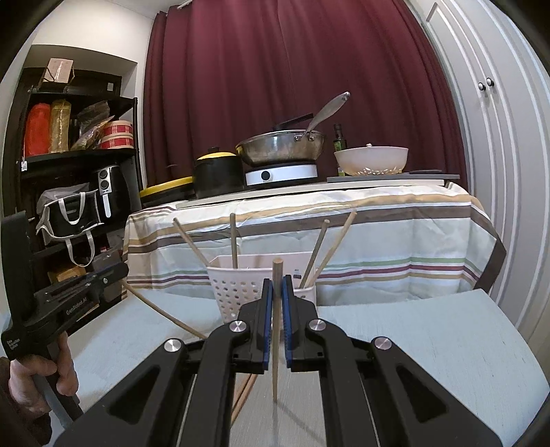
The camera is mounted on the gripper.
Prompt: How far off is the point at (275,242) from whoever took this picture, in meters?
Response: Roughly 0.534 meters.

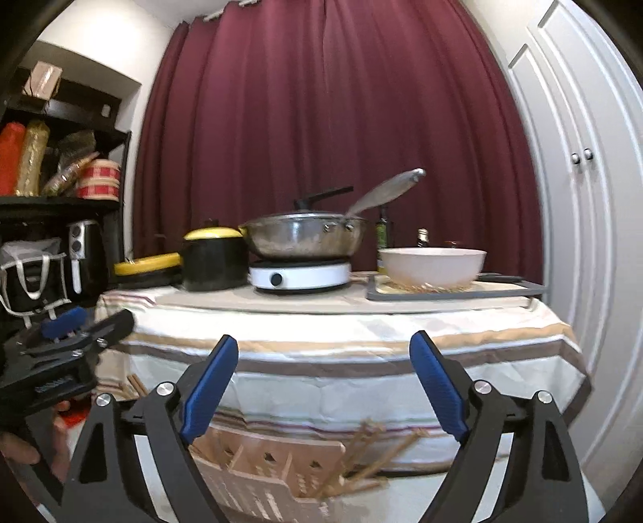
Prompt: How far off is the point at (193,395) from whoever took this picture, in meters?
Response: Roughly 0.077 meters.

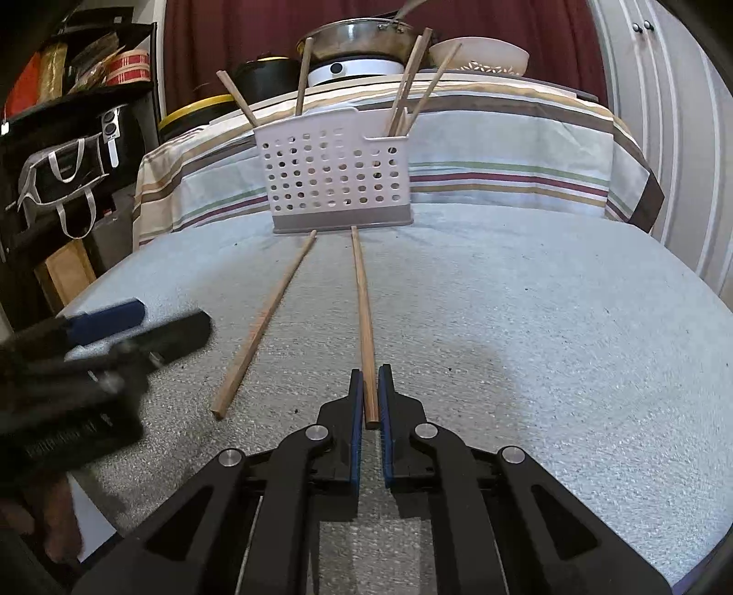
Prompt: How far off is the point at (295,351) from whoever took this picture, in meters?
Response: Roughly 0.155 meters.

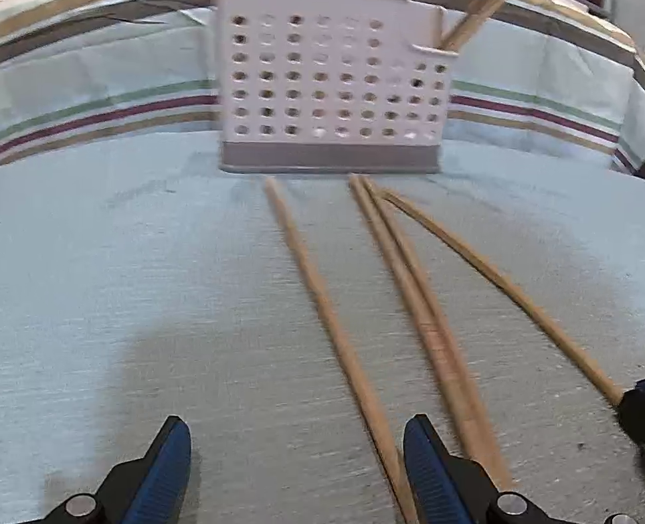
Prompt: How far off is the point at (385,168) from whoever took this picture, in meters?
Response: Roughly 0.323 meters.

